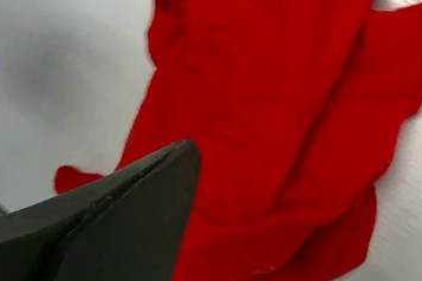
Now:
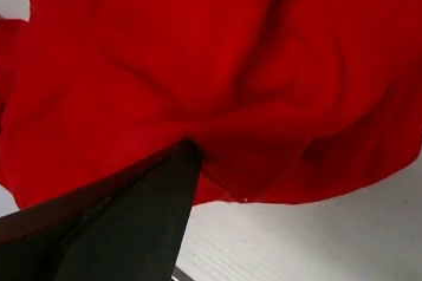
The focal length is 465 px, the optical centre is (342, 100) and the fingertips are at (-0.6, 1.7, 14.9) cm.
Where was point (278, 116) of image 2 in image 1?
[298, 214]
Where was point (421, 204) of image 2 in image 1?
out of view
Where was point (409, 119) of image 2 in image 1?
[360, 232]
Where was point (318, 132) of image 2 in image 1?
[317, 222]
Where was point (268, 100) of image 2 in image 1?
[290, 207]
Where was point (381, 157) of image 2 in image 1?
[343, 258]
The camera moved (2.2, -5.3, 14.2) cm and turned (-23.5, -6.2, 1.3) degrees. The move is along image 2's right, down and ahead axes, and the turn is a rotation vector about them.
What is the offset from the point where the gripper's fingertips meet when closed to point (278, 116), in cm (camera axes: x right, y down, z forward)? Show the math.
Match in image 1: (298, 214)
Lens distortion: small
With the camera's turn undone = (298, 214) rotated by (23.5, 6.2, -1.3) degrees = (350, 20)
Disparity in y = 20 − 116 = -96 px
Pixels from centre = 20 − 100 = -80 px
Depth = (focal length × move down − pixels from centre × move ahead) / disparity = (465 × (-5.3) − (-80) × 14.2) / (-96) = (-2464.5 − (-1136)) / (-96) = -1328.5 / (-96) = 13.8 cm
Right of the camera = (x − centre x) × depth / focal length = (278 − 342) × 13.8 / 465 = -1.9 cm
Down from the camera = (y − centre y) × depth / focal length = (116 − 100) × 13.8 / 465 = 0.5 cm
From the fingertips = (right, down, depth) − fingertips = (-1.9, 0.5, 13.8) − (-0.6, 1.7, 14.9) = (-1.3, -1.2, -1.1) cm
Is that point where the fingertips would close? maybe
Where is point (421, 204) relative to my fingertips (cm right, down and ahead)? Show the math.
Match in image 1: out of view, so can't triangulate
Depth by eye ≈ 21.1 cm
Right of the camera = (x − centre x) × depth / focal length = (421 − 342) × 21.1 / 465 = 3.6 cm
Down from the camera = (y − centre y) × depth / focal length = (204 − 100) × 21.1 / 465 = 4.7 cm
From the fingertips = (right, down, depth) − fingertips = (3.6, 4.7, 21.1) − (-0.6, 1.7, 14.9) = (4.2, 3.0, 6.2) cm
Is that point where the fingertips would close? no
